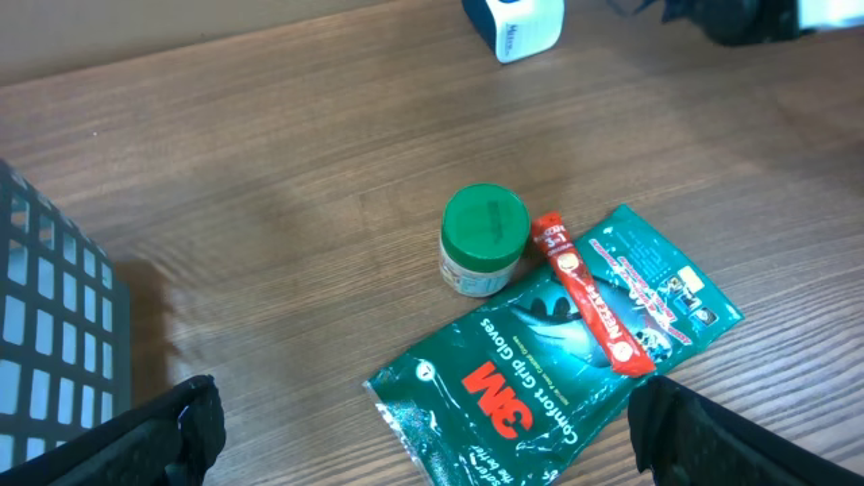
Query: Printing this photo line by line beginning at the top, would the green lid at column 488, row 223 start printing earlier than the green pouch at column 502, row 392?
[A] yes [B] no
Result: A
Query: In a Cartesian frame with y pointing up over the image, would subtracting the y of the green lid at column 488, row 223 from the y of the green pouch at column 502, row 392 give a positive or negative number?
[A] negative [B] positive
Result: A
